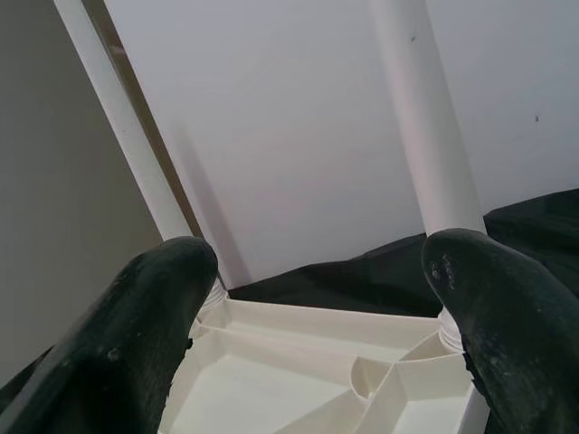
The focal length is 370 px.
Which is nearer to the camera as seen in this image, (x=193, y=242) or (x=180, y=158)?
(x=193, y=242)

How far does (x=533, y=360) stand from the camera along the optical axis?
0.063 meters

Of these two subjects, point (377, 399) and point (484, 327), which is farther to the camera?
point (377, 399)

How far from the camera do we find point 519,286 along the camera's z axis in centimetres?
6.8

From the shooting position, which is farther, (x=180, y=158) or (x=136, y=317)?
(x=180, y=158)

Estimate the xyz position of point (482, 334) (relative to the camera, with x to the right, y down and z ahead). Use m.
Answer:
(0.040, 0.025, 0.075)

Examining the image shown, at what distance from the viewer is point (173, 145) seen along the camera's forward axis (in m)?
0.650

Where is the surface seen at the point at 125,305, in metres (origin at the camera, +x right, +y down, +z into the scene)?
(-0.029, 0.017, 0.065)

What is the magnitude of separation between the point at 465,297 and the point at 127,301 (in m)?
0.070

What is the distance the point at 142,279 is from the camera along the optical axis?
71mm

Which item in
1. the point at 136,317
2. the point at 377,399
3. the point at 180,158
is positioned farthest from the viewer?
the point at 180,158

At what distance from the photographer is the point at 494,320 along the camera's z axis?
2.82 inches

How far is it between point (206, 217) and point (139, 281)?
60.2cm

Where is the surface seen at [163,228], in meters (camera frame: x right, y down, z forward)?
(-0.174, 0.022, 0.503)

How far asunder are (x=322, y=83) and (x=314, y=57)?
0.037m

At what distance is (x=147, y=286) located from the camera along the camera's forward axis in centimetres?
7.0

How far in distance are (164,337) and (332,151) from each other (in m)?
0.478

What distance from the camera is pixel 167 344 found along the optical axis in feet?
0.236

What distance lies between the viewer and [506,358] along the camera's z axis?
0.069 m

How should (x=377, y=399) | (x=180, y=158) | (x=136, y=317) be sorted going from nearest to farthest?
1. (x=136, y=317)
2. (x=377, y=399)
3. (x=180, y=158)

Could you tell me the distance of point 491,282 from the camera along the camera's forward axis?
7.4 centimetres

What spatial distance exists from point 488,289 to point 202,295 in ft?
0.215
